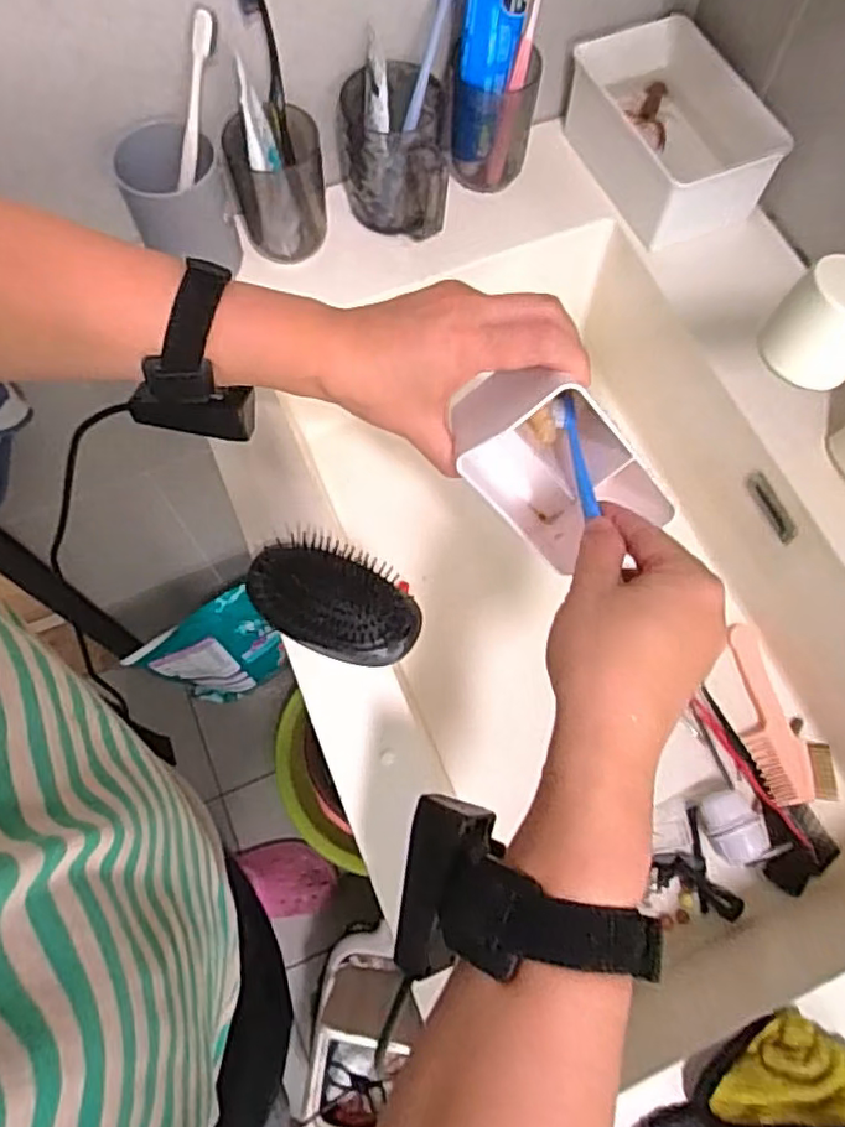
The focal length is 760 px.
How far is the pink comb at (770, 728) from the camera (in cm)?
63.3
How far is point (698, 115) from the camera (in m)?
0.606
